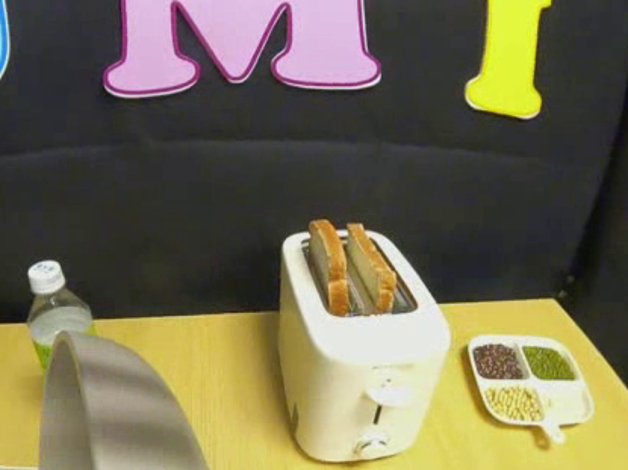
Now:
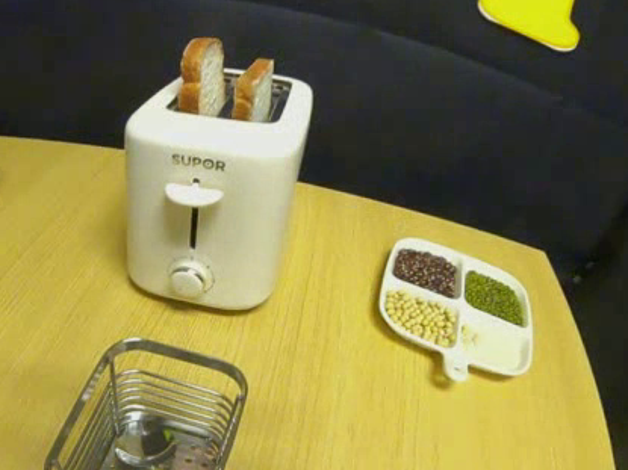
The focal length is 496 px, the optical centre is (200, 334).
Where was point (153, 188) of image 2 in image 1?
[352, 394]
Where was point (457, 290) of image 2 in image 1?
[525, 370]
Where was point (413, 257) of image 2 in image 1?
[484, 354]
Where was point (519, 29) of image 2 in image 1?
[498, 109]
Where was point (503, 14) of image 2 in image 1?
[485, 100]
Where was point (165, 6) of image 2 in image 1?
[202, 157]
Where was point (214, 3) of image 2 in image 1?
[248, 147]
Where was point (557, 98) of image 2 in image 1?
[528, 160]
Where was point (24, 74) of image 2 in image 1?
[58, 245]
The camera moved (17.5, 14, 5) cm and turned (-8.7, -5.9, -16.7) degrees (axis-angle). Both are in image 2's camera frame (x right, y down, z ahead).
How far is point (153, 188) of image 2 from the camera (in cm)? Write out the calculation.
Same point in image 1: (352, 394)
Lens distortion: too large to triangulate
Estimated depth ≈ 31.6 cm
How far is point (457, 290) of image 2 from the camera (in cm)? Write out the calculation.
Same point in image 1: (525, 370)
Lens distortion: too large to triangulate
Estimated depth ≈ 39.4 cm
